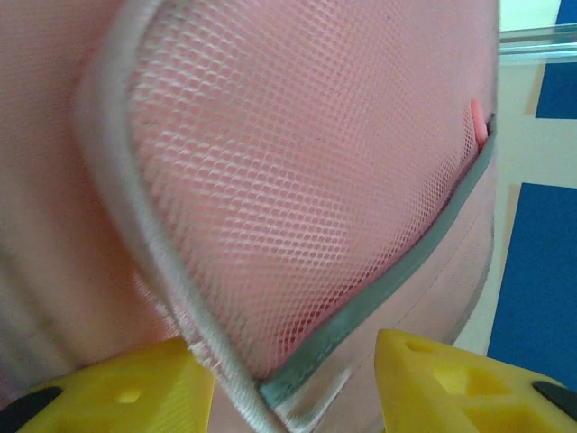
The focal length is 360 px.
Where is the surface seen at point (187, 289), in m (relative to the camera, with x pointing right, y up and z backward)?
(-0.020, -0.014, -0.068)

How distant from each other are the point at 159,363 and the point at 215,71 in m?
0.060

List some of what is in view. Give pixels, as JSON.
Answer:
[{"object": "pink mesh pocket", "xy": [297, 189]}]

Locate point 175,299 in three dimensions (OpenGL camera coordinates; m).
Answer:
(-0.022, -0.016, -0.068)

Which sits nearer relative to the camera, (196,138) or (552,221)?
(196,138)

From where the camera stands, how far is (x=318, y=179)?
3.48 inches

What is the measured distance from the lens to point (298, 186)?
8.4 centimetres

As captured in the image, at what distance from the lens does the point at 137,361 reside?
7.4 cm

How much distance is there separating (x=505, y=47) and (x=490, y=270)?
379 mm

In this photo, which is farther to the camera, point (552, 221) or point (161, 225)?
point (552, 221)

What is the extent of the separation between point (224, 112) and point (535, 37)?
0.697m

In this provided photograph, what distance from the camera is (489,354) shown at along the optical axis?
1.662ft

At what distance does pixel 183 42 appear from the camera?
63mm

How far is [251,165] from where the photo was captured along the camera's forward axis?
0.075 meters

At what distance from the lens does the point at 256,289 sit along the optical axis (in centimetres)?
8.0

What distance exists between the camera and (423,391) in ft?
0.204

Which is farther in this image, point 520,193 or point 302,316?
point 520,193
